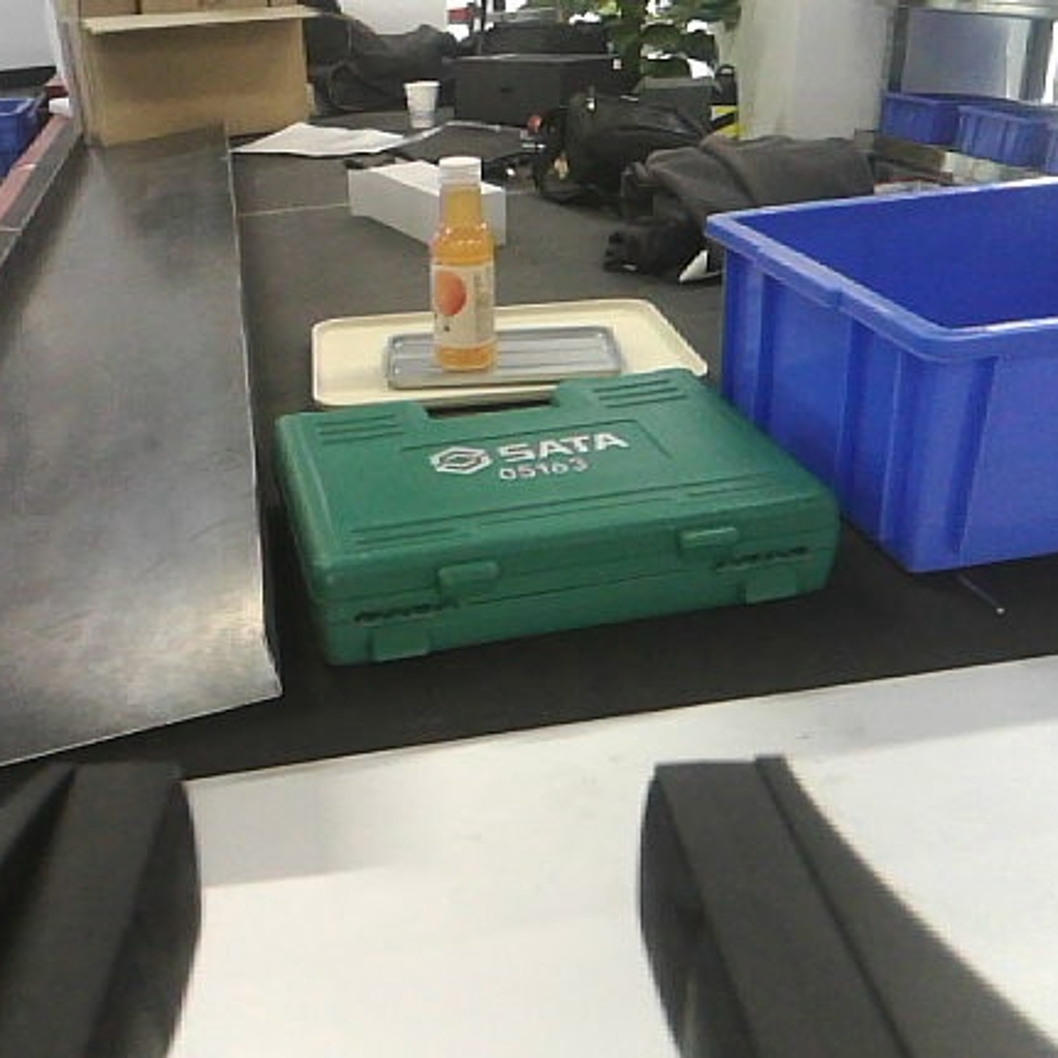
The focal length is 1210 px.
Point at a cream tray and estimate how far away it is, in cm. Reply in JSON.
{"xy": [651, 344], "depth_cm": 122.4}
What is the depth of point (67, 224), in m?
1.830
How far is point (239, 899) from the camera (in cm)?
63.2
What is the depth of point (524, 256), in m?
1.598
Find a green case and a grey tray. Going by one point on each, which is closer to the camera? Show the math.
Green case: at (553, 504), depth ≈ 77.2 cm
Grey tray: at (492, 362), depth ≈ 118.6 cm
Comparison: 77.2 < 118.6
Closer: green case
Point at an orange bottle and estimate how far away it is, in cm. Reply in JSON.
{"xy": [460, 234], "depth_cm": 113.5}
